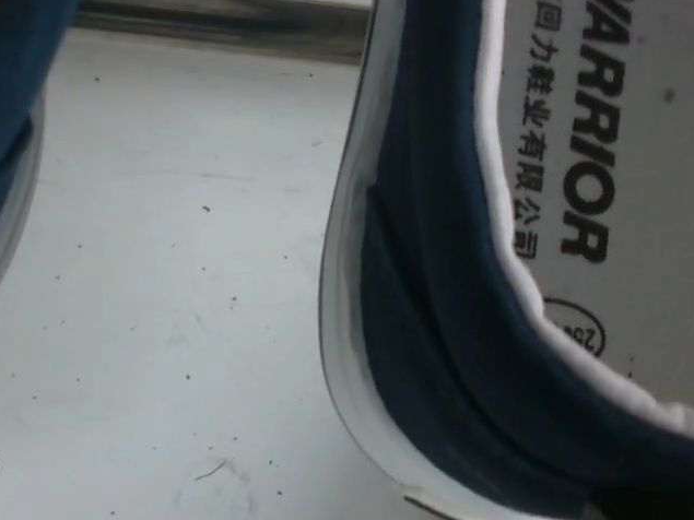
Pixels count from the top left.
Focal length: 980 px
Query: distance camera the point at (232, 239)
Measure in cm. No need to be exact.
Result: 24 cm.
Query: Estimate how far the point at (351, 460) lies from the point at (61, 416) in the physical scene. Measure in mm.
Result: 72 mm.
